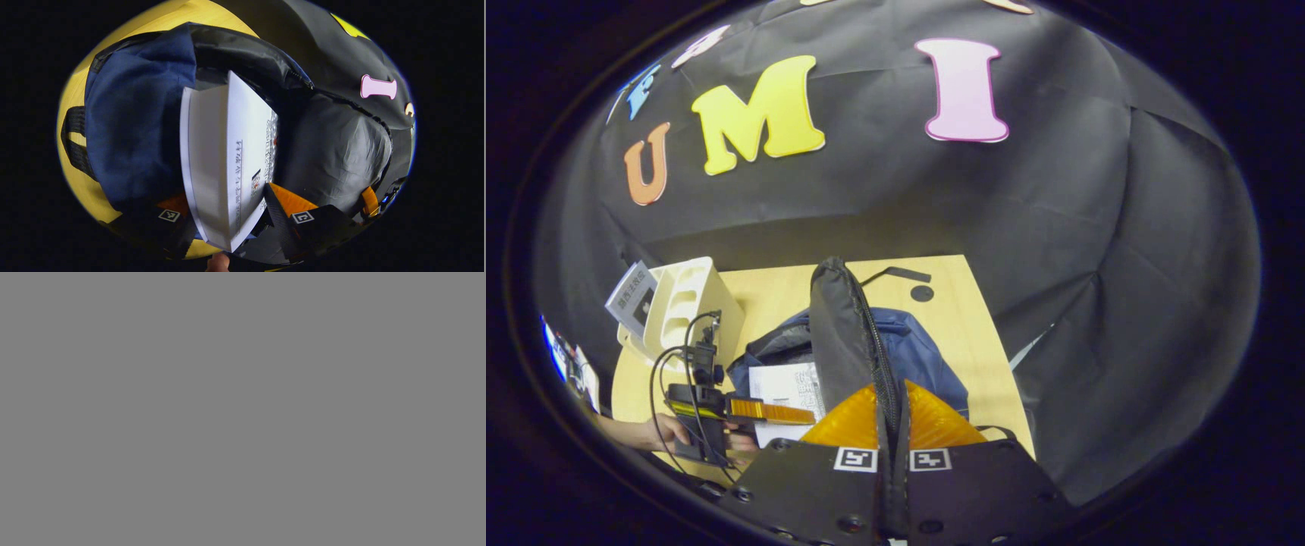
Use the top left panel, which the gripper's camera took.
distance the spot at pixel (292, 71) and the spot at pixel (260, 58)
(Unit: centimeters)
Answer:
5.3 cm
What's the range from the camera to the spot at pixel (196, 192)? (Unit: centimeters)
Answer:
6.5 cm
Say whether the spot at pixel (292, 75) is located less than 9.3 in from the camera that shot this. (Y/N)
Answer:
Y
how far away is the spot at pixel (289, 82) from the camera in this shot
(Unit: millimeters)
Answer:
152 mm
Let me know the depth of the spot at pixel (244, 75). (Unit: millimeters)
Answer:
142 mm
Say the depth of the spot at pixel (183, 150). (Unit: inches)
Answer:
2.5 in
